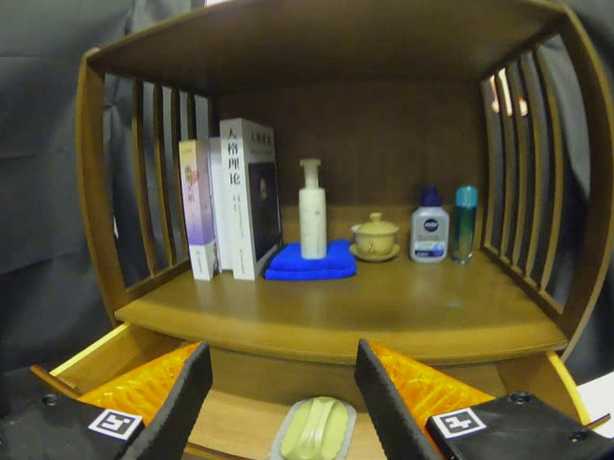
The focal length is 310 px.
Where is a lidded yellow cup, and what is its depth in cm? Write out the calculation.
Pixel: (375, 237)
Opposite edges: (351, 238), (400, 236)
Span in the image = sqrt((400 - 351)**2 + (238 - 236)**2) = 49 px
Actual span ~ 8.2 cm
Depth = focal length * actual span / span in the image = 310 * 8.2 / 49 = 51.9 cm
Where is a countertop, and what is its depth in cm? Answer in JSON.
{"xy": [338, 311], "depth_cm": 33.8}
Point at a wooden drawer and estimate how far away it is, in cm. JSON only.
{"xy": [244, 424], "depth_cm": 26.7}
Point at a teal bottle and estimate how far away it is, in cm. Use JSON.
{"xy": [466, 224], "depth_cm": 43.6}
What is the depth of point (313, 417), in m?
0.247
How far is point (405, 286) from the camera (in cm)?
38.8
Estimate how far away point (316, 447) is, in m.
0.209
